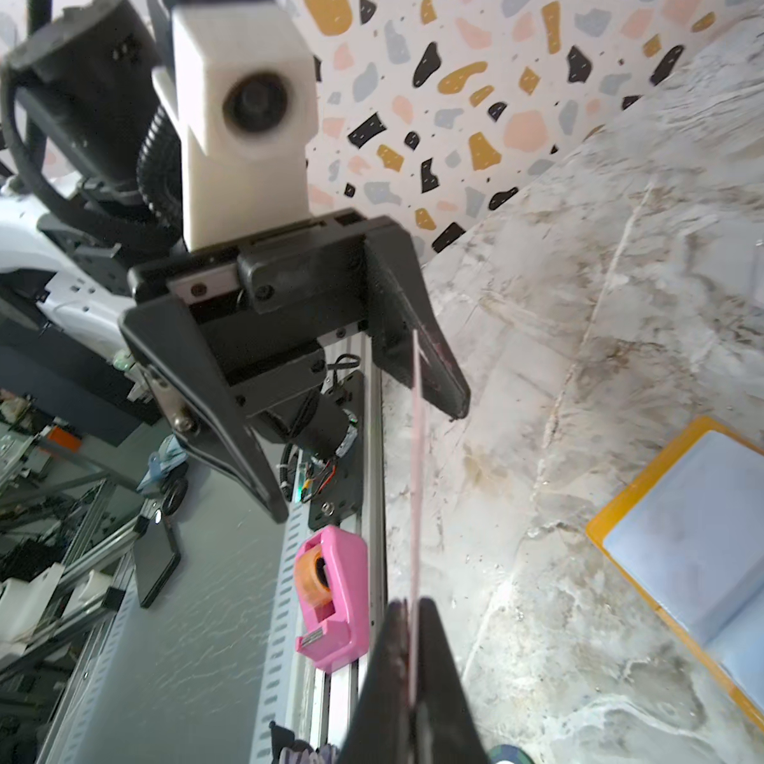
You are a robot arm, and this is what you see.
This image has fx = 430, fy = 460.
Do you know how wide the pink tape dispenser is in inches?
I'd put it at 2.3 inches.
